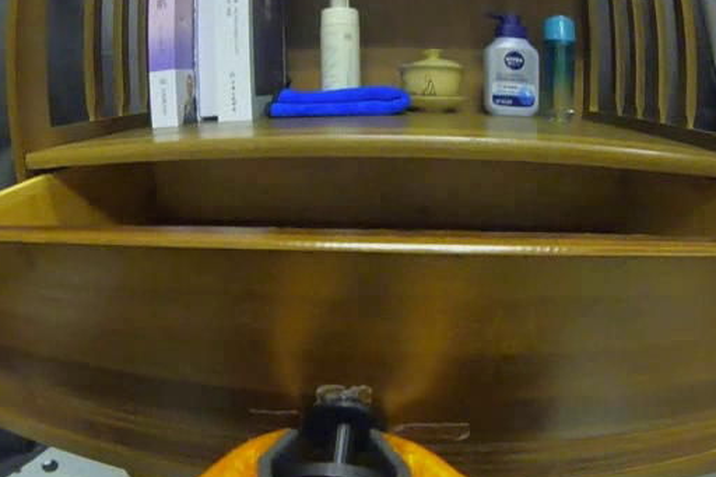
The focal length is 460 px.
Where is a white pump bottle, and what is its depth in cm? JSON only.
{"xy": [340, 31], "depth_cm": 43.7}
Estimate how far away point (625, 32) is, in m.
0.38
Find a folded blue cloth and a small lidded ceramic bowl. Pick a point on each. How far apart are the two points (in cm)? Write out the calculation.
Folded blue cloth: pixel (340, 104), depth ≈ 41.4 cm
Small lidded ceramic bowl: pixel (432, 77), depth ≈ 45.4 cm
Difference in the image plane ≈ 11.3 cm
Depth difference = 45.4 - 41.4 = 4.0 cm
Distance = sqrt(difference in the image plane^2 + depth difference^2) = sqrt(11.3^2 + 4.0^2) = 12.0 cm
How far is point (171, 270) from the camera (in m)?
0.13
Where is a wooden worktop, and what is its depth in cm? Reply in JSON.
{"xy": [392, 144], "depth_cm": 25.2}
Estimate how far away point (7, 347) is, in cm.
15.8
